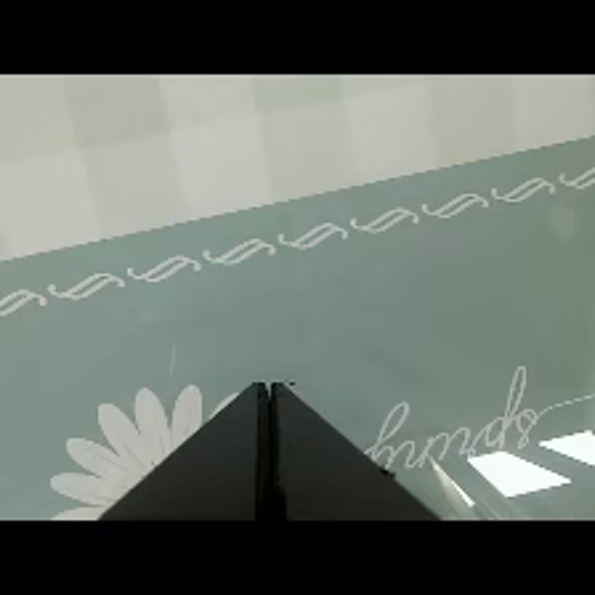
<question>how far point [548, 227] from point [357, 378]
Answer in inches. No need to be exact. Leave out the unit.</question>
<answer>5</answer>
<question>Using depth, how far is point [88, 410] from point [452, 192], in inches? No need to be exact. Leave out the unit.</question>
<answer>8</answer>
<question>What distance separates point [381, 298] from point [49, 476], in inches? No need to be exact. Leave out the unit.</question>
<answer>7</answer>
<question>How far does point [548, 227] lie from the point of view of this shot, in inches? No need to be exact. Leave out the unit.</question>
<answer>12</answer>
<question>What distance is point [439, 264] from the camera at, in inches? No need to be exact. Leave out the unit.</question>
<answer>12</answer>
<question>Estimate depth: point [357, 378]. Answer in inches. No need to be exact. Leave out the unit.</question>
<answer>12</answer>
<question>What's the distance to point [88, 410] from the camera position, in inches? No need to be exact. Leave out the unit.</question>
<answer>12</answer>
